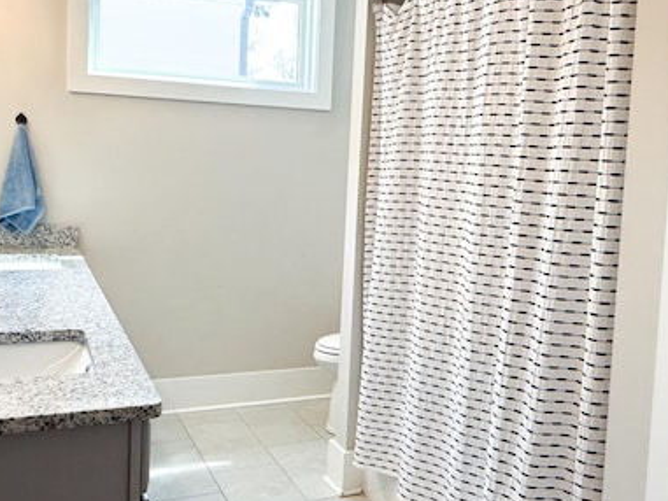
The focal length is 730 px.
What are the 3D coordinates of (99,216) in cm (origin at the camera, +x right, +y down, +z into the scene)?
(-106, -16, 341)

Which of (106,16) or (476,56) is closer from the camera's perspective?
(476,56)

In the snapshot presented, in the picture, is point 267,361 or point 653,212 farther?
point 267,361

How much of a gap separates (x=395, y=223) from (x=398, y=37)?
643mm

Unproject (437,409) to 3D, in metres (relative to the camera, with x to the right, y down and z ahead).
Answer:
(0.32, 0.49, 2.28)

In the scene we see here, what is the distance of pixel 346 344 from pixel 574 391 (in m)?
1.24

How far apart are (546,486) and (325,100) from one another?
94.4 inches

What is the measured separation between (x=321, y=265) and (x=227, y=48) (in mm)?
1195

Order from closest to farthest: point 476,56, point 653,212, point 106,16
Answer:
point 653,212 < point 476,56 < point 106,16

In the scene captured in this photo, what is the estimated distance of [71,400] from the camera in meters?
1.49

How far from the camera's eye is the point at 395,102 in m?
2.52

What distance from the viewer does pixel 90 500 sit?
148 centimetres

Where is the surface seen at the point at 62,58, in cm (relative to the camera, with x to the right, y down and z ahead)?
(-119, -84, 326)

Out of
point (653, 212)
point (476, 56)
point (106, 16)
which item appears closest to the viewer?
point (653, 212)

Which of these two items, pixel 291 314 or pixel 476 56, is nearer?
pixel 476 56

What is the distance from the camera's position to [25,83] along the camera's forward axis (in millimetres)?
3216

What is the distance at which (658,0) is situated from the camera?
138 centimetres

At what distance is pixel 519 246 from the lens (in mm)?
1846

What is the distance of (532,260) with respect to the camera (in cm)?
184

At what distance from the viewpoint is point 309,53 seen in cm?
368

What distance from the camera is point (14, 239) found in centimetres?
323

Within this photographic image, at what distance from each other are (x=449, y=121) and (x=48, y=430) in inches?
54.5

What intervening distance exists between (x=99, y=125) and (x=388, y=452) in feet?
6.37
